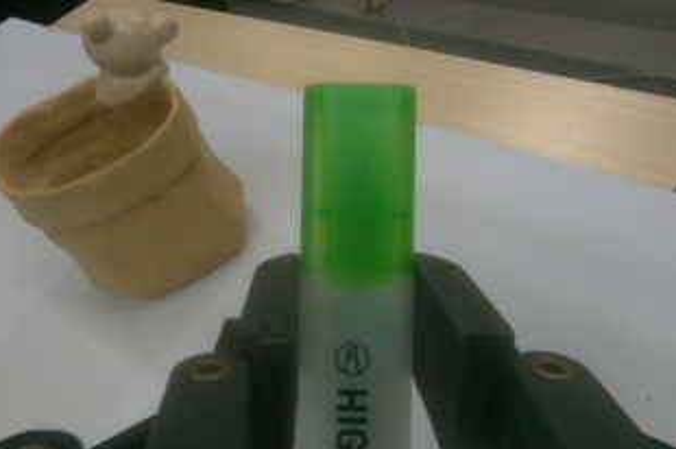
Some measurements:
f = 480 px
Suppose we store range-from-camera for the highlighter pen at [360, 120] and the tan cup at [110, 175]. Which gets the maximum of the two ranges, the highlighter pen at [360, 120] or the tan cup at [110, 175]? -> the tan cup
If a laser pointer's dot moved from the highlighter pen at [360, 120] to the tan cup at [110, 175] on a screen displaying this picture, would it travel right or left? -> left
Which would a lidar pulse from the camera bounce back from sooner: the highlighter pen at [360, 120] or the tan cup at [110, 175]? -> the highlighter pen
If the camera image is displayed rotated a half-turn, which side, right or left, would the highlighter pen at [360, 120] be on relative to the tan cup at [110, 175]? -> left
